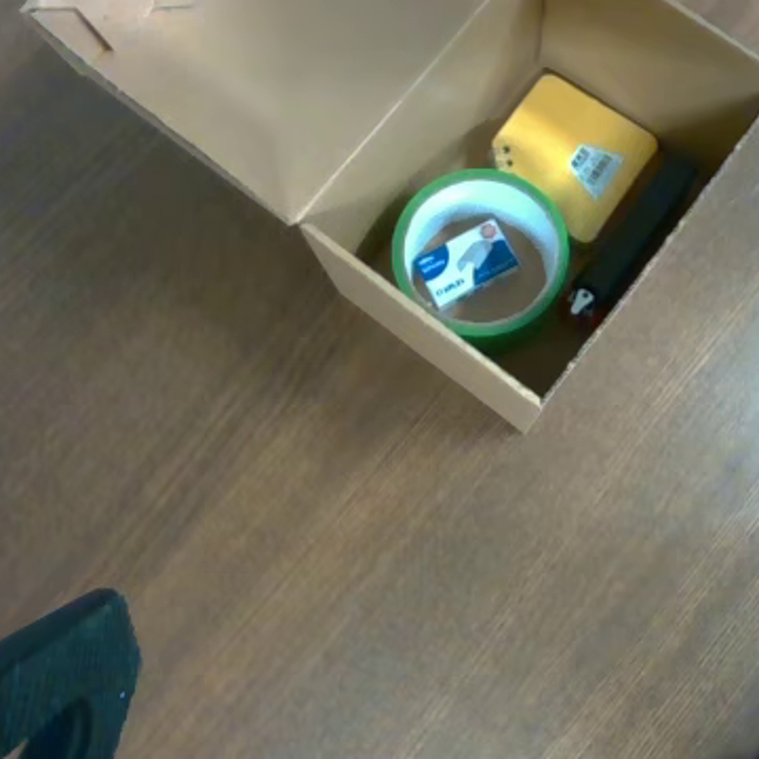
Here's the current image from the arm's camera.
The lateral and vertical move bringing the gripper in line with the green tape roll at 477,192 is 0.1 centimeters to the right and 0.2 centimeters up.
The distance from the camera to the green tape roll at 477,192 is 36.5 centimeters.
